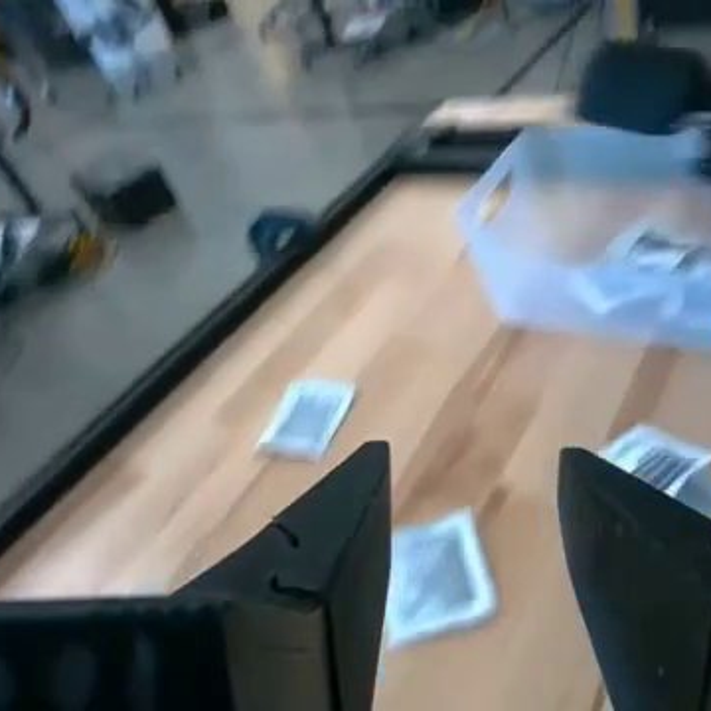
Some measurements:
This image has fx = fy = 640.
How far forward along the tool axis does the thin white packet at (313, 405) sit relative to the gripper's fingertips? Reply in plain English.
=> The gripper's remaining advance to be level with the thin white packet at (313, 405) is 293 millimetres.
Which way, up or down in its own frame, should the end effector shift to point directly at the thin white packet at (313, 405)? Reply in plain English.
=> In the end effector's frame, the vertical direction toward the thin white packet at (313, 405) is down.
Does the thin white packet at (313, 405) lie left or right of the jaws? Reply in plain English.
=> The thin white packet at (313, 405) lies to the gripper's left.
